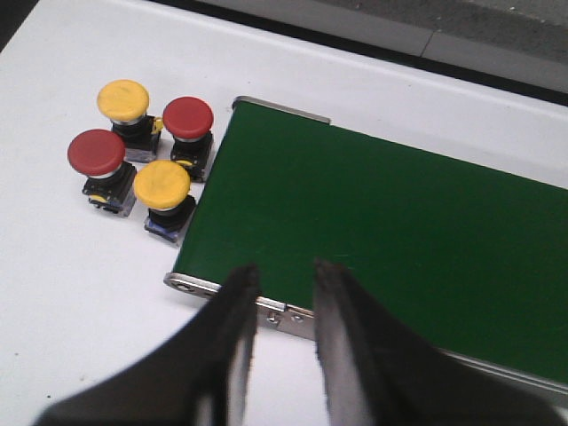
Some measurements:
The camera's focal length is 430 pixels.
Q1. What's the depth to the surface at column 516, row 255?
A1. 12.4in.

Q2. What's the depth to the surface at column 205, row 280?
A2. 11.0in.

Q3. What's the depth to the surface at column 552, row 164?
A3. 17.3in.

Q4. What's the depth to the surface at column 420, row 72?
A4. 18.9in.

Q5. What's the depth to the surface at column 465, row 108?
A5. 18.2in.

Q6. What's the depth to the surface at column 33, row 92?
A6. 16.2in.

